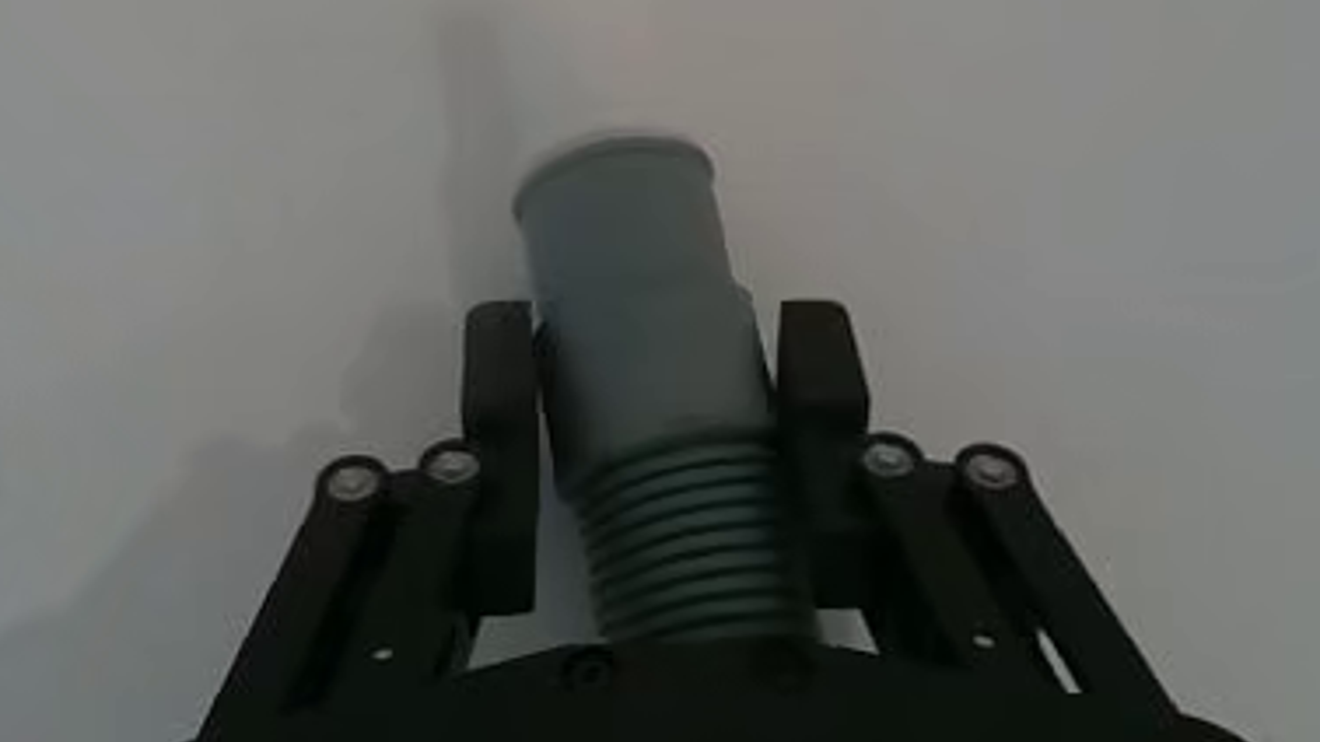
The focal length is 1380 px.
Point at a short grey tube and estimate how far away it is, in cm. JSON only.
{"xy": [663, 418], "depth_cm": 15.5}
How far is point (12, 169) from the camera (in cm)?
20.2
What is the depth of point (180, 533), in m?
0.18
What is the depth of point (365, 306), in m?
0.19
